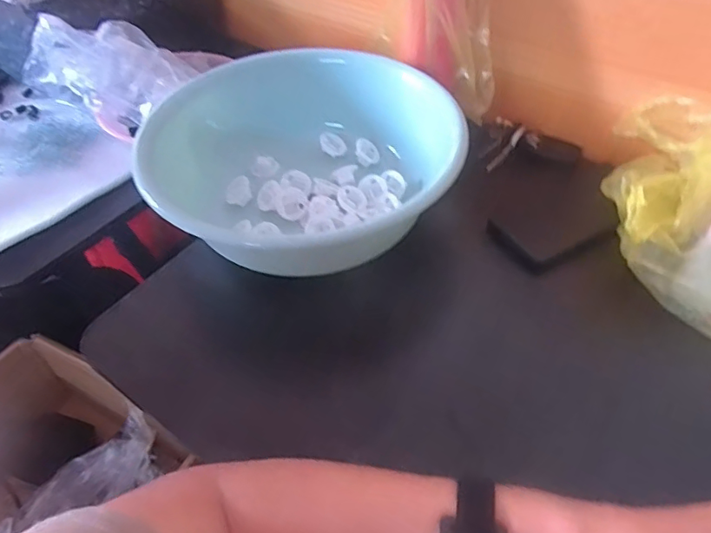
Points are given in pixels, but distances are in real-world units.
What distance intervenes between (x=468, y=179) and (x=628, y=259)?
0.185 meters

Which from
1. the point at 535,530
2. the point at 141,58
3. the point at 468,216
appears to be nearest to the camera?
the point at 535,530

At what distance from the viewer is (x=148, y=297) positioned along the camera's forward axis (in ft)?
1.597

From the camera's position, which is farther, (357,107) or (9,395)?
(9,395)

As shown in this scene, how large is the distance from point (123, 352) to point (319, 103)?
1.040 ft

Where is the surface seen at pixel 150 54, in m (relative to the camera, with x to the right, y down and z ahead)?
(-0.230, -0.239, 0.606)

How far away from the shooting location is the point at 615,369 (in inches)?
16.91

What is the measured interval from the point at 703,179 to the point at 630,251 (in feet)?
0.281

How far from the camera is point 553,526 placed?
0.912 ft

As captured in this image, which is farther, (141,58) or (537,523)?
(141,58)

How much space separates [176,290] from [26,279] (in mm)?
154

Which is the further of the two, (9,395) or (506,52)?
(9,395)

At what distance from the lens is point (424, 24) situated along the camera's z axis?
0.558 meters

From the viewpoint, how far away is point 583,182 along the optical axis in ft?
1.884

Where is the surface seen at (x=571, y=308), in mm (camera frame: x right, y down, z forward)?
(191, 37, 473)

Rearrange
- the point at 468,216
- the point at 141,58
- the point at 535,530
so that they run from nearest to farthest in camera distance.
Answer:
1. the point at 535,530
2. the point at 468,216
3. the point at 141,58

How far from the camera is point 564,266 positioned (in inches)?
19.65

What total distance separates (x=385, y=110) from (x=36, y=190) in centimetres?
39.8

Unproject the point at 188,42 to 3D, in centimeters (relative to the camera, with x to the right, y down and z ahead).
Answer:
(-24.1, -32.4, 78.1)

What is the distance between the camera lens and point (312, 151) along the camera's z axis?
62.7 cm

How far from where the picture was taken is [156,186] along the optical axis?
509mm

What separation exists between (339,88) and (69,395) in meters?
0.555

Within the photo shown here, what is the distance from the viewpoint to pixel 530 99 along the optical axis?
62.1 centimetres
